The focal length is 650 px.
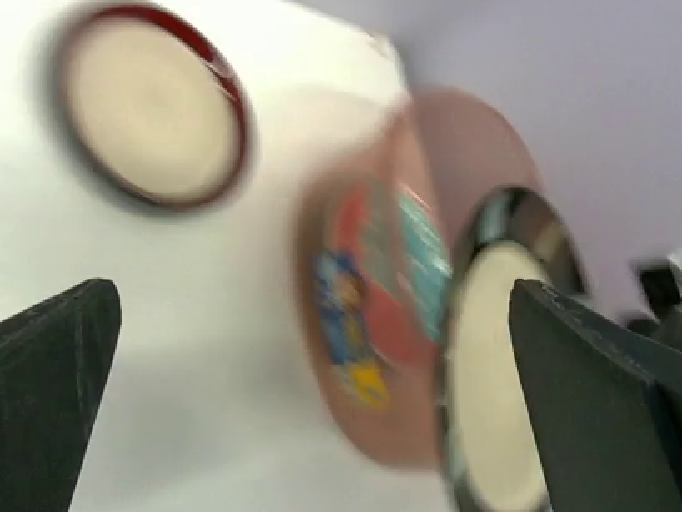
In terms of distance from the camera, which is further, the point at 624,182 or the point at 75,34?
the point at 624,182

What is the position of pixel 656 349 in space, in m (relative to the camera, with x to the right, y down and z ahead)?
(0.049, 0.014, 0.101)

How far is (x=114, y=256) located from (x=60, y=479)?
1.375ft

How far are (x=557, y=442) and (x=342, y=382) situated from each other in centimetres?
48.8

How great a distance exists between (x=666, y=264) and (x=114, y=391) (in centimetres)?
43.6

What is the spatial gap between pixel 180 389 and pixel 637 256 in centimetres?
56.7

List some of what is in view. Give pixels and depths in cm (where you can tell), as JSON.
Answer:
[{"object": "maroon-rimmed plate", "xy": [154, 110], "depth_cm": 58.4}, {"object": "held plate", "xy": [501, 396]}, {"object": "bin", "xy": [384, 169], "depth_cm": 56.7}]

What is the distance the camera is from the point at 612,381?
0.317 ft

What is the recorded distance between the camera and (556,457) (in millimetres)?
122

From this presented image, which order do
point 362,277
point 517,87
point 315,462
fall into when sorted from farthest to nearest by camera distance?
point 517,87 → point 315,462 → point 362,277

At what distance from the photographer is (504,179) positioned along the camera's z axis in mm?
818

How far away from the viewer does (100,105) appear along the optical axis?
0.542m

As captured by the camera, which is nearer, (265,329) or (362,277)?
(362,277)

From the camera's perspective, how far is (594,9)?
2.681 feet

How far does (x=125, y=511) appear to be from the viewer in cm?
46.8

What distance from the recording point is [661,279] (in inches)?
20.39

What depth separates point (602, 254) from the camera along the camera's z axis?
820 millimetres

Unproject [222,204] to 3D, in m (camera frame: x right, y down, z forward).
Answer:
(-0.113, -0.050, 0.621)
